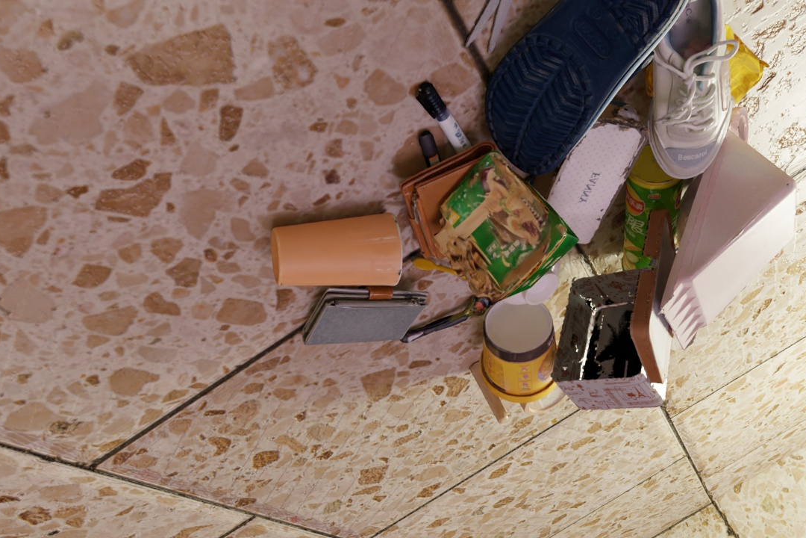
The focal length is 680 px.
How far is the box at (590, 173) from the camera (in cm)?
77.5
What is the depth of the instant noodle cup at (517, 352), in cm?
94.5
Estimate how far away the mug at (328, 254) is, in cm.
70.5
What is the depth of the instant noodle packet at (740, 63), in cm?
75.3
